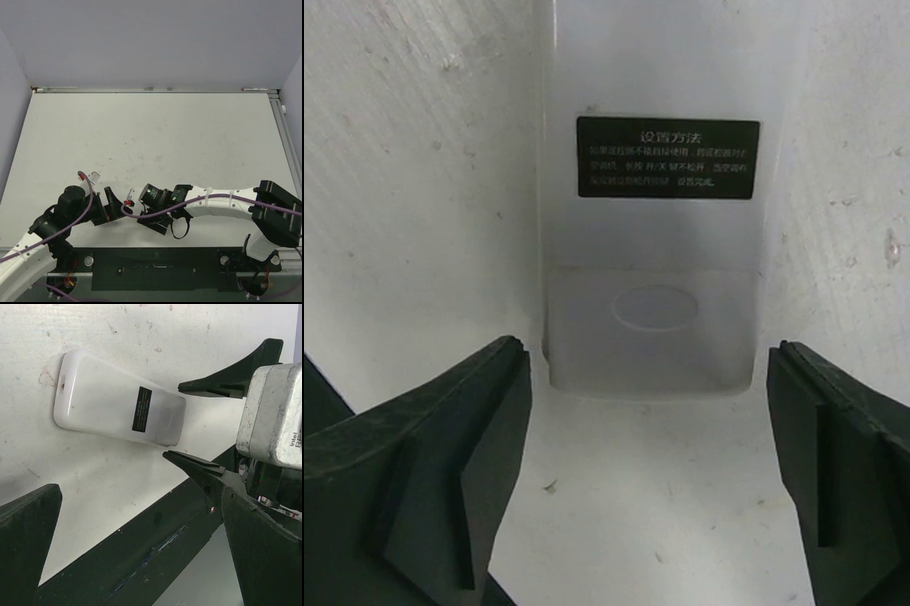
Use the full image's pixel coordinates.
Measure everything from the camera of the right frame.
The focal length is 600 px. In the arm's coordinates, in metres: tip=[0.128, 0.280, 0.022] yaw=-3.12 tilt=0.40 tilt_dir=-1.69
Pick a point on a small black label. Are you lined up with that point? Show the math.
Small black label: pixel (669, 156)
Going straight down, the gripper lands at: (648, 348)
Gap right in the picture ≈ 0.005 m
Gap up in the picture ≈ 0.050 m
Picture right, in the arm's axes = (cos(yaw), sin(yaw)) = (cos(-3.12), sin(-3.12)) = (-1.000, -0.022)
Picture up, in the arm's axes = (-sin(yaw), cos(yaw)) = (0.022, -1.000)
Move = gap right × picture right + gap up × picture up = 0.005 × (-1.000, -0.022) + 0.050 × (0.022, -1.000) = (-0.004, -0.050) m
Target = tip + move = (0.128, 0.280) + (-0.004, -0.050) = (0.124, 0.230) m
Distance to move = √((-0.004)² + (-0.050)²) = 0.050 m
Lined up (within 0.02 m)? 0.050 ≥ 0.02, so no
